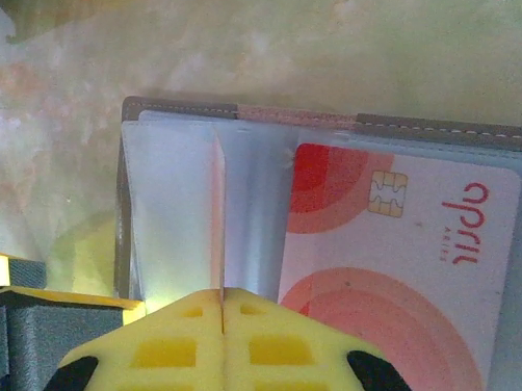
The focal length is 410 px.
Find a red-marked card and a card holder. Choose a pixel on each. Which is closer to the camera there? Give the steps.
Red-marked card: pixel (397, 249), depth ≈ 10.2 cm
Card holder: pixel (172, 137), depth ≈ 14.7 cm
Depths: 10.2 < 14.7
Answer: red-marked card
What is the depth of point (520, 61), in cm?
9.4
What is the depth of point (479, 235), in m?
0.092
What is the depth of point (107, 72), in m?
0.197
